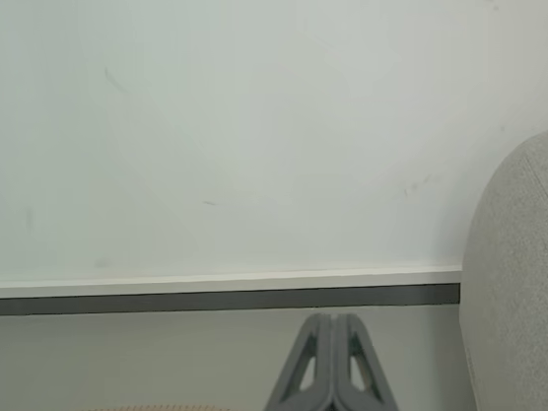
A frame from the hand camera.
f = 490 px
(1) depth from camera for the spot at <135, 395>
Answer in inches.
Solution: 26.2 inches, roughly.
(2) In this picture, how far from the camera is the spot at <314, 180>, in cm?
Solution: Estimated at 66.1 centimetres.
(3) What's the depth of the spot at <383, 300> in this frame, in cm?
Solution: I'd say 73.1 centimetres.
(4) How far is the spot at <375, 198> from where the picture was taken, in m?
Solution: Somewhere near 0.656 metres.
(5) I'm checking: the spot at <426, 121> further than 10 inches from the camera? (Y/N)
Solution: Y
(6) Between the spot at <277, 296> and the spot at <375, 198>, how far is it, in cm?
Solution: Close to 23.2 centimetres.
